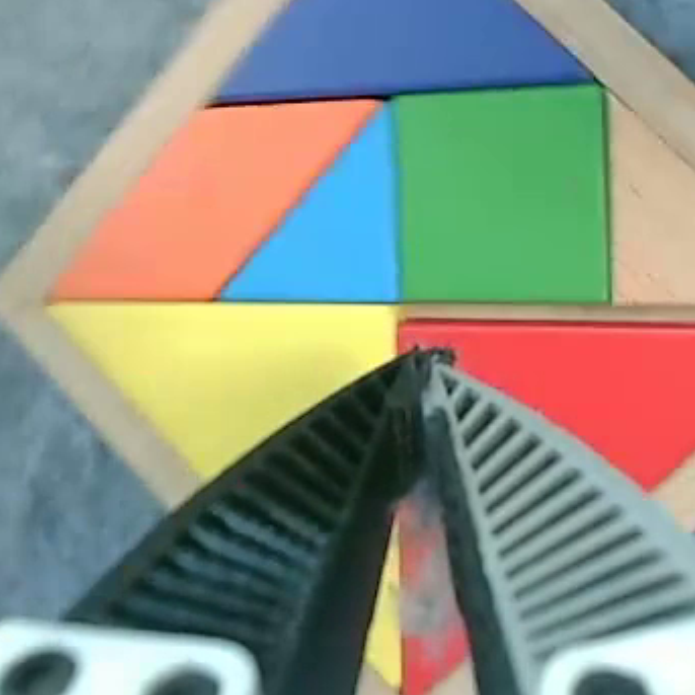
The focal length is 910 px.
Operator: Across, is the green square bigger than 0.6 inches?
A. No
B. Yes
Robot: B
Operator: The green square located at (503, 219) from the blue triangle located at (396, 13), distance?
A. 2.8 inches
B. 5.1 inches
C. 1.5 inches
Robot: C
